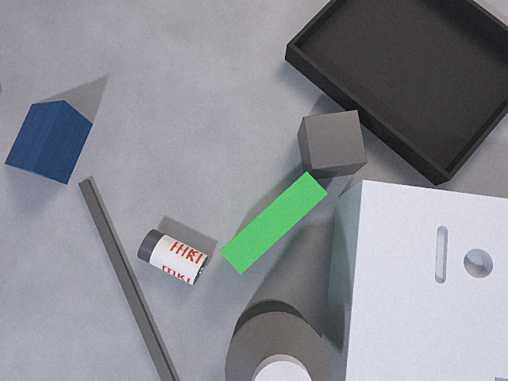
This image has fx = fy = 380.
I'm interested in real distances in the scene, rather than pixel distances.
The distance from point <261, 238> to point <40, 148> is 18.0 centimeters.
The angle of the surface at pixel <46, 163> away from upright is 0°.
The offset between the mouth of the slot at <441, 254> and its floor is 0.5 centimeters.
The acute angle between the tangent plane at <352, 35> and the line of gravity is 90°.
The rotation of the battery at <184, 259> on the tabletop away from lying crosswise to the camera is 26°.
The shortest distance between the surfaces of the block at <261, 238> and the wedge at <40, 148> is 15.0 centimeters.
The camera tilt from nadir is 10°.
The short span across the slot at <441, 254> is 0.7 centimeters.
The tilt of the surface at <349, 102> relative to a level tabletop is 89°.
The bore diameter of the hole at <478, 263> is 1.9 centimeters.
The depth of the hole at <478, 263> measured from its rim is 1.1 centimeters.
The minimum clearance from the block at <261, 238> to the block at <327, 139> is 0.6 centimeters.
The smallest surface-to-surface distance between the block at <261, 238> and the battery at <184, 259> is 1.3 centimeters.
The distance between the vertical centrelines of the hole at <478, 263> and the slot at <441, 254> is 2.3 centimeters.
